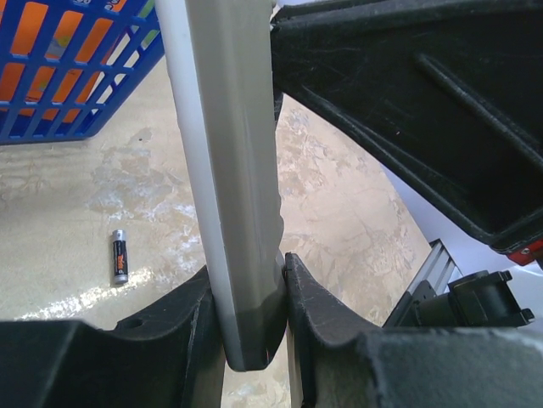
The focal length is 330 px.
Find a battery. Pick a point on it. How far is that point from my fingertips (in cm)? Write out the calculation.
Where the fingertips would meet: at (258, 261), depth: about 14.8 cm
Battery: at (120, 235), depth: about 26.2 cm
Ahead = object depth - fingertip depth = 26.2 - 14.8 = 11.4 cm
Right of the fingertips: about -11.7 cm
Down from the fingertips: about -0.1 cm
Total distance = sqrt(ahead^2 + right^2 + down^2) = sqrt(11.4^2 + (-11.7)^2 + (-0.1)^2) = 16.3 cm
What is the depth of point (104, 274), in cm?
24.8
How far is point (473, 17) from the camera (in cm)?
6.5
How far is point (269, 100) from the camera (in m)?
0.08
